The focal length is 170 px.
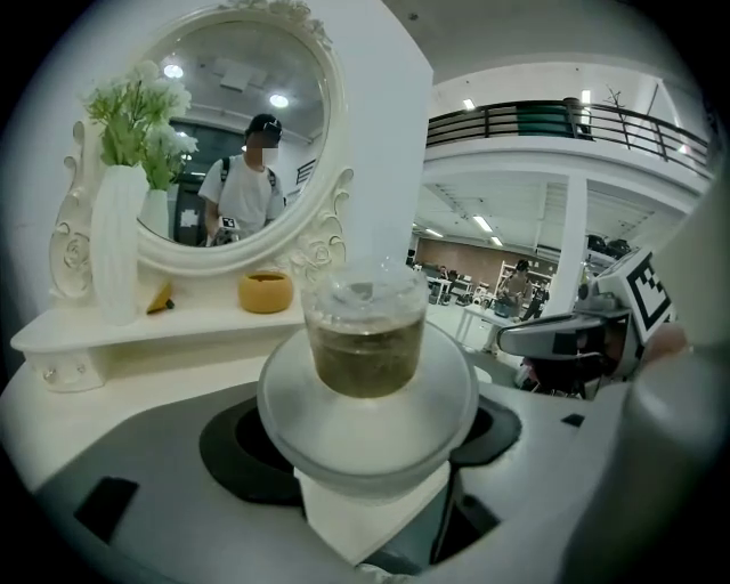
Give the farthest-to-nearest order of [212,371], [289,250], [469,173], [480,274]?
[480,274]
[469,173]
[289,250]
[212,371]

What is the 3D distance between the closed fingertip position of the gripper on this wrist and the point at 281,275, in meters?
0.262

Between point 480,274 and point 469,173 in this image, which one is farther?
point 480,274

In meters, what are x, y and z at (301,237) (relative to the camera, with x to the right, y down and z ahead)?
(-0.143, -0.120, 0.359)

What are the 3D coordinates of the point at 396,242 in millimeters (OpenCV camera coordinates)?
(117, -191, 644)

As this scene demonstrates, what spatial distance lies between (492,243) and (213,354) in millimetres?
6142

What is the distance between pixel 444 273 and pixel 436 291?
637mm

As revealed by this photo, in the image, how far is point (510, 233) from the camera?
388.3cm

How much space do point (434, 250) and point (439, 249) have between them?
0.186 metres

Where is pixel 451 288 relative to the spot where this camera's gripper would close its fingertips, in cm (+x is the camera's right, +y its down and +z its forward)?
(279.9, -17.4, 522.8)

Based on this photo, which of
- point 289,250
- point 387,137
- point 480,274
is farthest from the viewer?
point 480,274

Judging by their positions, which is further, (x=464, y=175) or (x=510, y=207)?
(x=510, y=207)

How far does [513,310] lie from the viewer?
6.456ft

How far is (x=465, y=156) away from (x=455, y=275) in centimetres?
374.2

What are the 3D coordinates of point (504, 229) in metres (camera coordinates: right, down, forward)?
(3.847, -1.721, 3.868)

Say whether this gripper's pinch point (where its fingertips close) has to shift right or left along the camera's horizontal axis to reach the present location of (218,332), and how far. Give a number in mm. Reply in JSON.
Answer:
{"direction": "left", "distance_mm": 222}

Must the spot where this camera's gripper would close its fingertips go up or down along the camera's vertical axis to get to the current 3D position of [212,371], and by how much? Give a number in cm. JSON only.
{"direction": "down", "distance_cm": 7.7}

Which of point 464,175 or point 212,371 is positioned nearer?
point 212,371

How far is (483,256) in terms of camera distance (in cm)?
467.8

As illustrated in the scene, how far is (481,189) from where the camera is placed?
2.622 meters

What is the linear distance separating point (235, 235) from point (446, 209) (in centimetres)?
457.5

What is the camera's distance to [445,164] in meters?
2.177

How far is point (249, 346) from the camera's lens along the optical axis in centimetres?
29.7

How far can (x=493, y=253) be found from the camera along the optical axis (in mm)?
4531

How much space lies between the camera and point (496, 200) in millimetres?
2802

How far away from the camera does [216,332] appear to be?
7.82 inches

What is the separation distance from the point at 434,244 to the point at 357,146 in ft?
17.687
